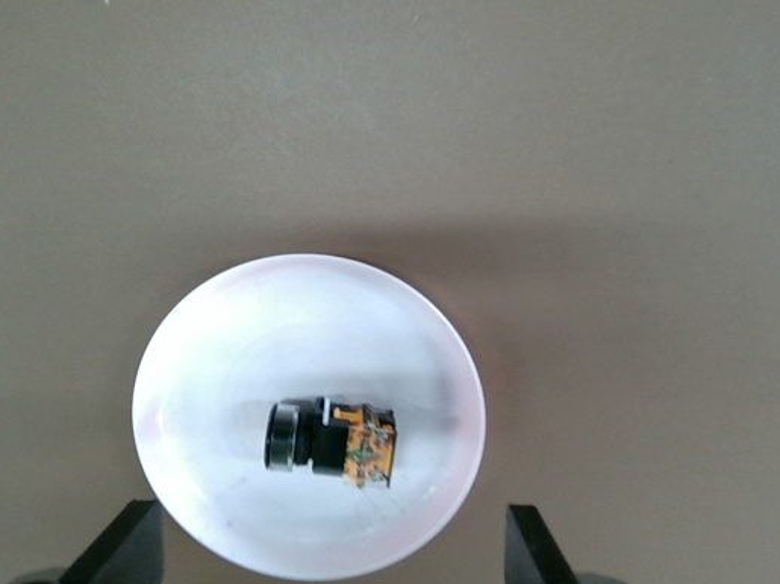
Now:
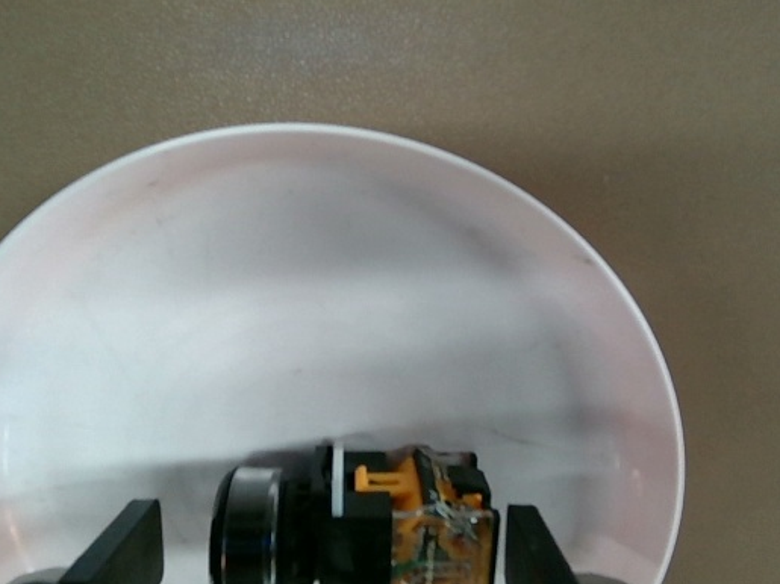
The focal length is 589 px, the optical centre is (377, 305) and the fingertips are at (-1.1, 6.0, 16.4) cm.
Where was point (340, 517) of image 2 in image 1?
[326, 425]
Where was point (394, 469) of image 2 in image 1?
[353, 411]
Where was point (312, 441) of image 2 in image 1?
[314, 396]
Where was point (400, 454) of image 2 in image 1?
[356, 407]
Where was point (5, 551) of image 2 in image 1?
[156, 436]
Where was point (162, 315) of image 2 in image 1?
[251, 327]
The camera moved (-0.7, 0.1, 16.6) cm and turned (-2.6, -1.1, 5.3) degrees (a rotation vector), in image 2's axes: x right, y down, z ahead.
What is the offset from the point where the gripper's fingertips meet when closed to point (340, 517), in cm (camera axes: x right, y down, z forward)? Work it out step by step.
Same point in image 1: (326, 425)
Lens distortion: small
With the camera's turn undone = (326, 425) rotated by (2.6, 1.1, -5.3) degrees = (348, 401)
Shift in y = 401 - 517 = -116 px
Pixels from centre = 401 - 305 = 96 px
Depth = (focal length * move down - pixels from centre * move ahead) / shift = (589 * 0.1 - 96 * 16.6) / (-116) = (58.9 - 1593.6) / (-116) = -1534.7 / (-116) = 13.2 cm
Right of the camera = (x - centre x) * depth / focal length = (340 - 377) * 13.2 / 589 = -0.8 cm
Down from the camera = (y - centre y) * depth / focal length = (517 - 305) * 13.2 / 589 = 4.8 cm
From the fingertips = (right, down, depth) - fingertips = (-0.8, 4.8, 13.2) - (-1.1, 6.0, 16.4) = (0.3, -1.2, -3.2) cm
Between the fingers? maybe
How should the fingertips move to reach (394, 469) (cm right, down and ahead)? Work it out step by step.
Same point in image 1: (353, 411)
Lens distortion: small
With the camera's turn undone = (353, 411) rotated by (2.6, 1.1, -5.3) degrees = (373, 385)
Shift in y = 385 - 469 = -84 px
Pixels from centre = 385 - 305 = 80 px
Depth = (focal length * move down - pixels from centre * move ahead) / shift = (589 * 0.1 - 80 * 16.6) / (-84) = (58.9 - 1328) / (-84) = -1269.1 / (-84) = 15.1 cm
Right of the camera = (x - centre x) * depth / focal length = (394 - 377) * 15.1 / 589 = 0.4 cm
Down from the camera = (y - centre y) * depth / focal length = (469 - 305) * 15.1 / 589 = 4.2 cm
From the fingertips = (right, down, depth) - fingertips = (0.4, 4.2, 15.1) - (-1.1, 6.0, 16.4) = (1.5, -1.8, -1.3) cm
Between the fingers? no
